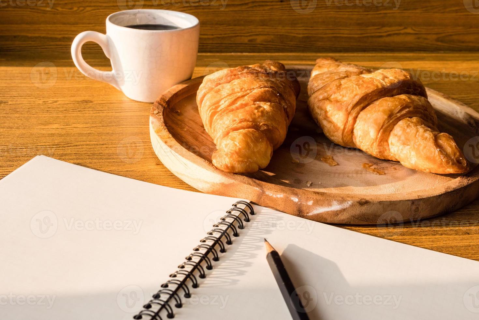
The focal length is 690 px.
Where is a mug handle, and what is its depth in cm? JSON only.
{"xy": [87, 66], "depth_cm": 59.9}
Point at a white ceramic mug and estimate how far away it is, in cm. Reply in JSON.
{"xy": [143, 52], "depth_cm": 58.4}
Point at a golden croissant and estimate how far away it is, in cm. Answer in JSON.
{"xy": [381, 115], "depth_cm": 52.1}
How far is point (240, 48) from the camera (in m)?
0.787
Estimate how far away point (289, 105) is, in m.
0.549
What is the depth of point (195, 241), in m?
0.449
